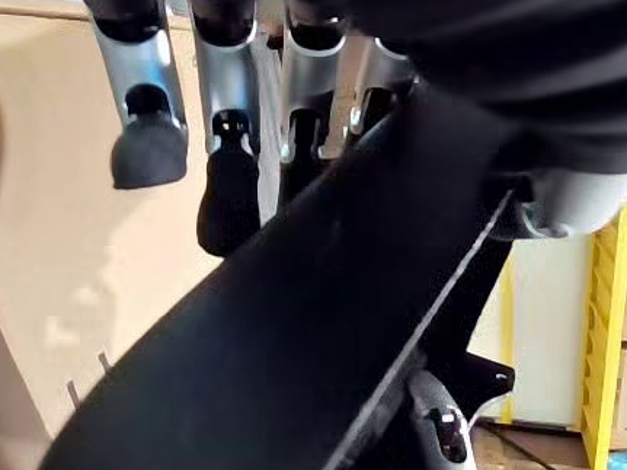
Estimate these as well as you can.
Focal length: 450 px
1. Say whether the spot at pixel (117,467) is located less than 80 mm from the camera that shot this.
A) No
B) Yes
B)
2. Check which of the spot at pixel (8,117) and the spot at pixel (214,408) is farther from the camera.
A) the spot at pixel (8,117)
B) the spot at pixel (214,408)
A)
3. Compute the norm of the vector from the spot at pixel (243,146) to the spot at pixel (317,424).
A) 89 mm
B) 48 mm
C) 166 mm
D) 307 mm
A)
4. Along the viewing direction, how far away is the spot at pixel (303,210)?
A) 121 mm
B) 238 mm
C) 169 mm
D) 86 mm
D)
5. Need depth of the spot at pixel (243,146) from the camera.
A) 588 mm
B) 357 mm
C) 132 mm
D) 217 mm
C)
6. farther from camera: the spot at pixel (317,424) than the spot at pixel (540,157)?
A) Yes
B) No
B)
